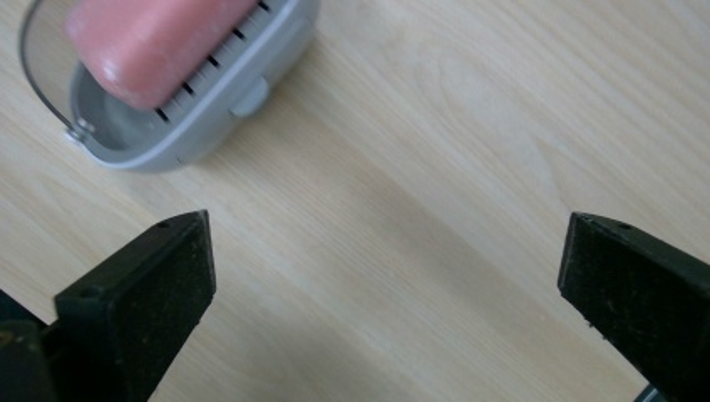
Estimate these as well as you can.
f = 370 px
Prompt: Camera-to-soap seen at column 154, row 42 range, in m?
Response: 0.142 meters

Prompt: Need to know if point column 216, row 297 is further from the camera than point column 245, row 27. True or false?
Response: true

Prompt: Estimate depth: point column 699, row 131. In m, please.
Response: 0.203 meters

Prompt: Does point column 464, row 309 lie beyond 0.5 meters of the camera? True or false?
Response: false

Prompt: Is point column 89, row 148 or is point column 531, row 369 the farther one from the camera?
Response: point column 531, row 369

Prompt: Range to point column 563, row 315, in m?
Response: 0.207 meters

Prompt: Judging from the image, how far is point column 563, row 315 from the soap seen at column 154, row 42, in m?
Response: 0.245 meters

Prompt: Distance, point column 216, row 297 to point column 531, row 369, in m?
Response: 0.185 meters

